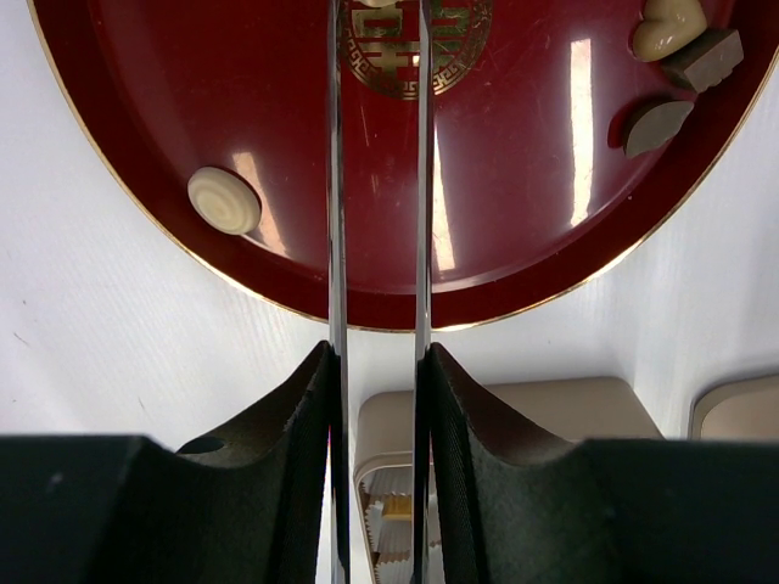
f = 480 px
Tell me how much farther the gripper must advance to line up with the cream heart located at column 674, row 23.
131mm

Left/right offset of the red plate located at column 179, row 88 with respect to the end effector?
left: 94mm

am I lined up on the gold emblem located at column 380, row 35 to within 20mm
no

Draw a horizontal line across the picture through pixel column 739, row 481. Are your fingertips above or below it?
above

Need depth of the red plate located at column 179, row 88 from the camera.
222mm

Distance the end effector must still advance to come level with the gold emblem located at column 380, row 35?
141mm

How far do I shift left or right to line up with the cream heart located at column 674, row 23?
right: 123mm

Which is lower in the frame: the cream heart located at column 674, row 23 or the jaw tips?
the jaw tips

